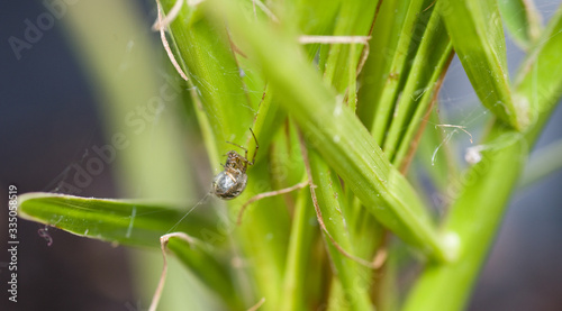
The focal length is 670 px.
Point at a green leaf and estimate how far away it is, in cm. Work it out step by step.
Location: (109, 217)
Opposite edges: (19, 208), (210, 223)
Span in pixels = sqrt((210 - 19)^2 + (223 - 208)^2) = 192 px
Actual span: about 2.2 cm
Depth = focal length * actual span / span in pixels = 670 * 2.2 / 192 = 7.7 cm
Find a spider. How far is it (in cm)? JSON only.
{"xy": [233, 173], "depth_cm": 7.5}
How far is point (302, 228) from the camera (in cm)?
8.0
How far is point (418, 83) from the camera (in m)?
0.073
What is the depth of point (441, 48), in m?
0.072
